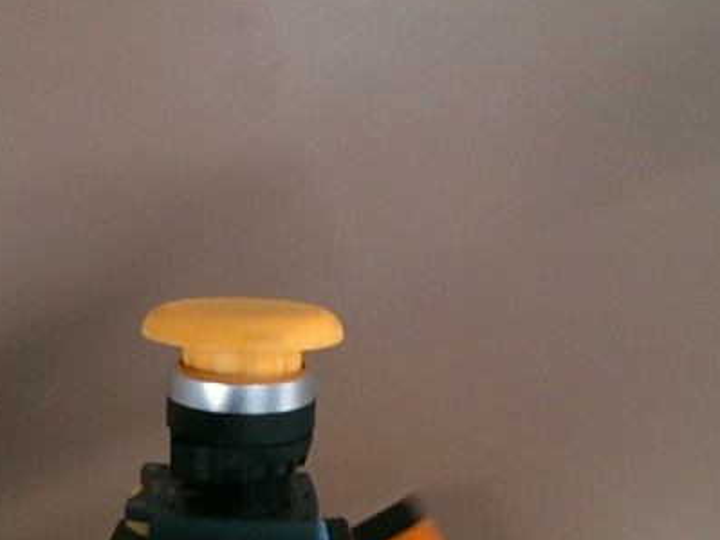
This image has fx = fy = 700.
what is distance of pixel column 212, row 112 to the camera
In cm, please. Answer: 38 cm
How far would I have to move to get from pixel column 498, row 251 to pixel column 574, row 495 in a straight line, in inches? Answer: 7 in
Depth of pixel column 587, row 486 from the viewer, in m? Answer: 0.49 m
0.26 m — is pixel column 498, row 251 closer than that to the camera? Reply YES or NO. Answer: NO
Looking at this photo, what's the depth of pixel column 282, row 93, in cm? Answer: 39 cm
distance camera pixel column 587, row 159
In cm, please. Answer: 43 cm
